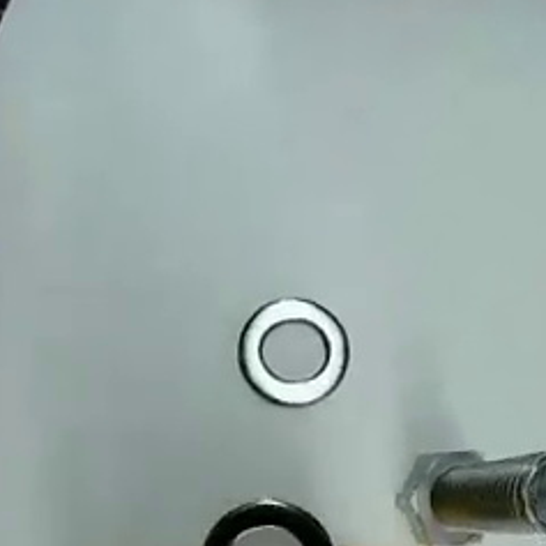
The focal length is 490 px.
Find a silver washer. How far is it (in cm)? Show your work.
Location: (293, 392)
Edge pixels: (240, 351), (346, 351)
Span in pixels = 346 − 240 = 106 px
True span ≈ 3.6 cm
Depth = focal length × true span ÷ span in pixels = 490 × 3.6 ÷ 106 = 16.6 cm
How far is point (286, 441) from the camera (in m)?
0.155
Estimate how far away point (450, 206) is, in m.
0.181
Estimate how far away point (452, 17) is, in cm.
22.4
